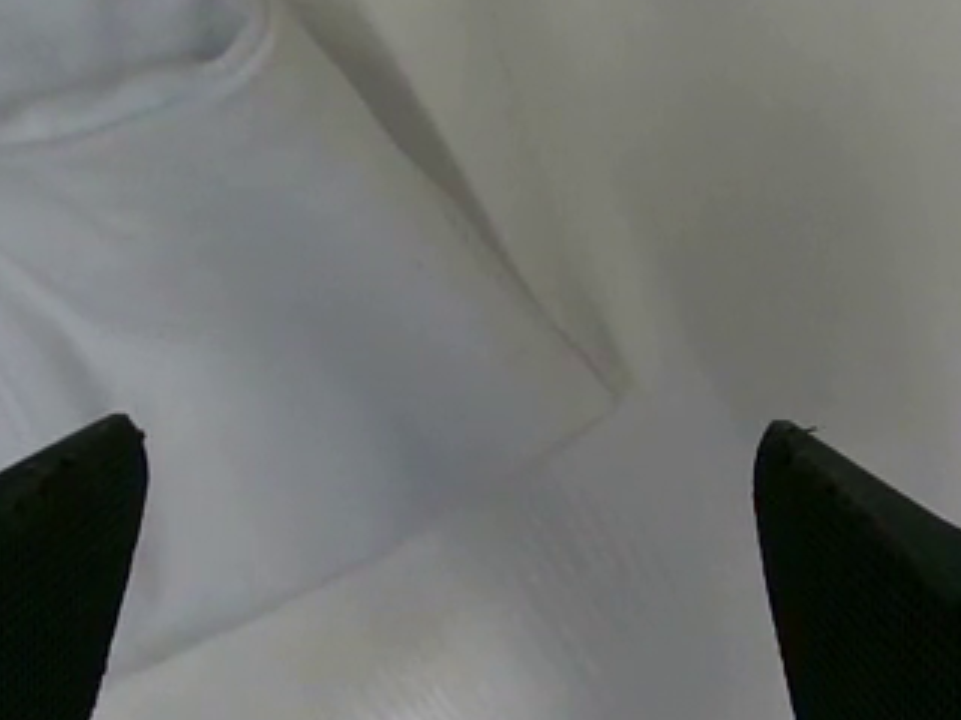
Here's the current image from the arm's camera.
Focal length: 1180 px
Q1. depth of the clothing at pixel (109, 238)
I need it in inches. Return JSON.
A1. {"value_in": 9.5}

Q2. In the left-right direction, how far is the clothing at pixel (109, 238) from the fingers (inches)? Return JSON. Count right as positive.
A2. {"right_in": -2.9}

